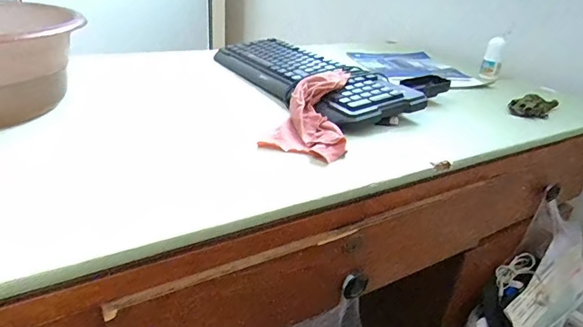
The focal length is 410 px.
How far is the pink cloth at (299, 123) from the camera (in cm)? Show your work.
Edges: (326, 71), (326, 163)
Physical size ≈ 12.5 cm
Size in the image = 163 - 71 = 92 px
Depth = focal length * physical size / size in the image = 410 * 12.5 / 92 = 55.7 cm
